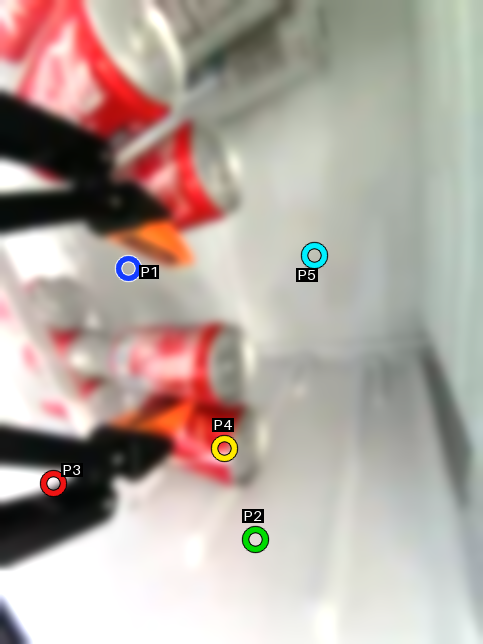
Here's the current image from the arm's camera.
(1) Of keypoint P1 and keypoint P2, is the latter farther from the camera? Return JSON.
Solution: {"answer": false}
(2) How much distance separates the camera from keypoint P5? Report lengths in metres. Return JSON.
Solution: {"answer_m": 0.311}
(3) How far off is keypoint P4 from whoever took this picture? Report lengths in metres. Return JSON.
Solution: {"answer_m": 0.159}
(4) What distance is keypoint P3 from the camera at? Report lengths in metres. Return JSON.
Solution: {"answer_m": 0.251}
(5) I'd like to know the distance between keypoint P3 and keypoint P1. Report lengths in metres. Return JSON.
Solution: {"answer_m": 0.286}
